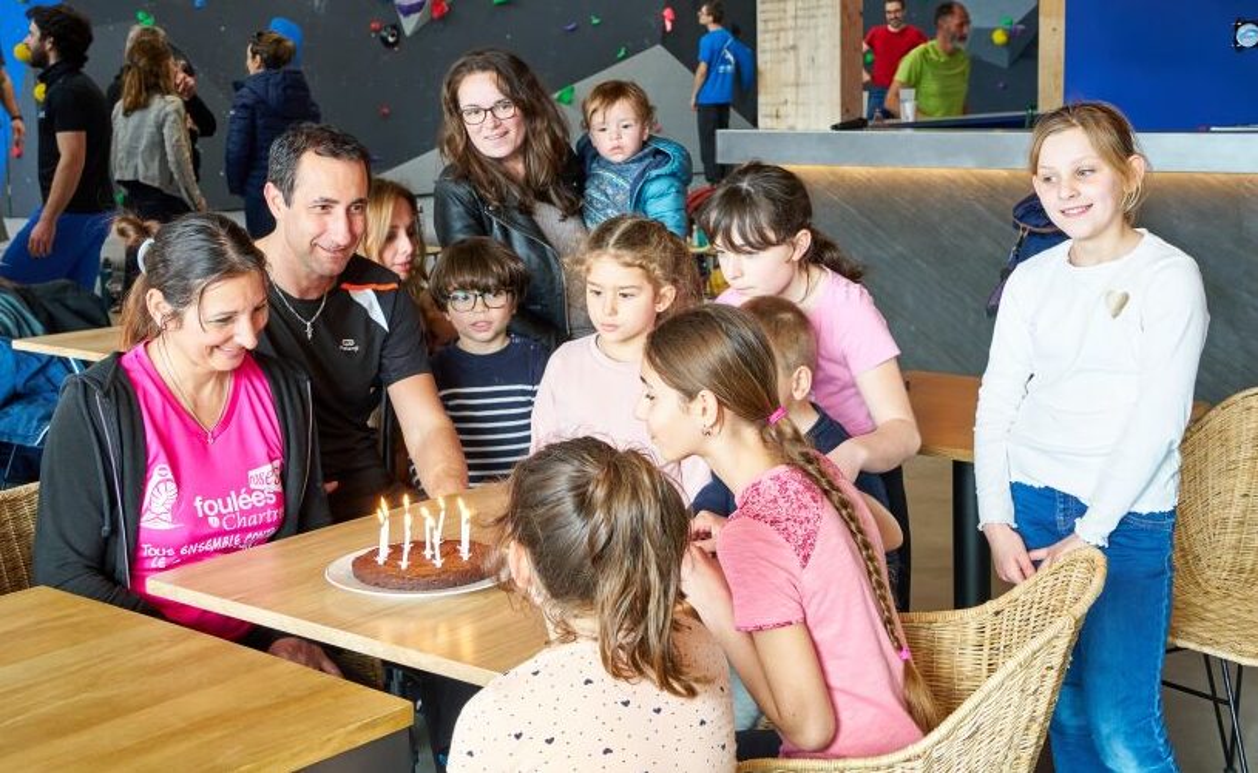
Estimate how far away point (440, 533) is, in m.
2.41
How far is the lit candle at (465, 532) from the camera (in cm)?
240.4
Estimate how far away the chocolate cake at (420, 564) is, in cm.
234.2
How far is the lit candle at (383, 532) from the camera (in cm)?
240.2
